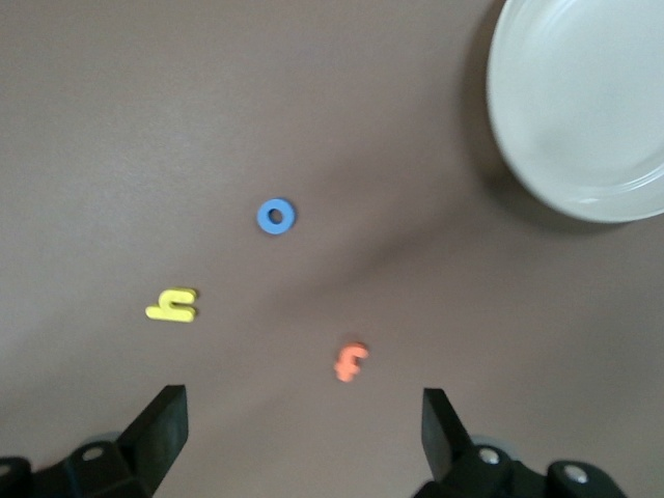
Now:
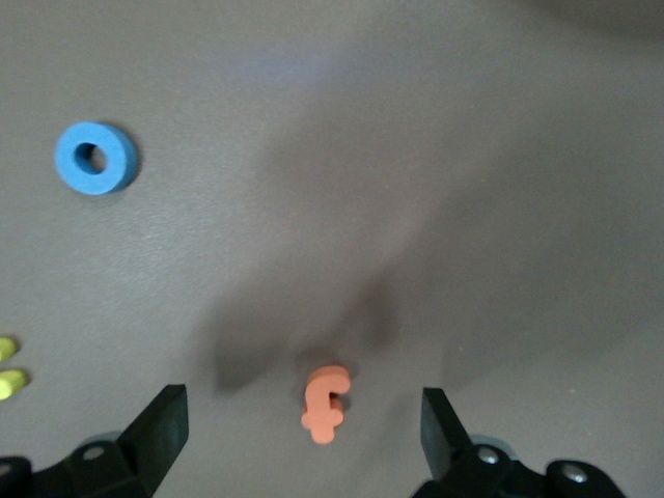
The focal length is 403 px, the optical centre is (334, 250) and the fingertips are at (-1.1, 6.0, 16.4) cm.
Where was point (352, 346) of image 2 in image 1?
[371, 335]
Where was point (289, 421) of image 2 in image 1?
[327, 366]
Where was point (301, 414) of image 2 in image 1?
[333, 363]
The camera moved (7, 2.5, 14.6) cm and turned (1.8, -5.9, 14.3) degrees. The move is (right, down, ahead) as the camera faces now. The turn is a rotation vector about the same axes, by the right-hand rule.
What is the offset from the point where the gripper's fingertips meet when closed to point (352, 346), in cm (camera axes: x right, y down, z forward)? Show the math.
Same point in image 1: (371, 335)
Lens distortion: small
Corrected for the turn = (371, 335) rotated by (-1.8, 5.9, -14.3) degrees = (435, 332)
Shift in x = 435 − 352 = 83 px
Pixels from centre = 435 − 334 = 101 px
Depth = (focal length × move right − pixels from centre × move ahead) ÷ shift = (403 × 7 − 101 × 14.6) ÷ 83 = (2821 − 1474.6) ÷ 83 = 1346.4 ÷ 83 = 16.2 cm
Right of the camera = (x − centre x) × depth ÷ focal length = (352 − 334) × 16.2 ÷ 403 = 0.7 cm
Down from the camera = (y − centre y) × depth ÷ focal length = (346 − 250) × 16.2 ÷ 403 = 3.9 cm
Offset = (right, down, depth) − fingertips = (0.7, 3.9, 16.2) − (-1.1, 6.0, 16.4) = (1.8, -2.1, -0.2) cm
Between the fingers? no
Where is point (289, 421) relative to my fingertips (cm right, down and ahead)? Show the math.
Same point in image 1: (327, 366)
Lens distortion: small
Corrected for the turn = (327, 366) rotated by (-1.8, 5.9, -14.3) degrees = (399, 374)
Shift in x = 399 − 289 = 110 px
Pixels from centre = 399 − 334 = 65 px
Depth = (focal length × move right − pixels from centre × move ahead) ÷ shift = (403 × 7 − 65 × 14.6) ÷ 110 = (2821 − 949) ÷ 110 = 1872 ÷ 110 = 17.0 cm
Right of the camera = (x − centre x) × depth ÷ focal length = (289 − 334) × 17.0 ÷ 403 = -1.9 cm
Down from the camera = (y − centre y) × depth ÷ focal length = (421 − 250) × 17.0 ÷ 403 = 7.2 cm
Offset = (right, down, depth) − fingertips = (-1.9, 7.2, 17.0) − (-1.1, 6.0, 16.4) = (-0.8, 1.2, 0.6) cm
Between the fingers? maybe
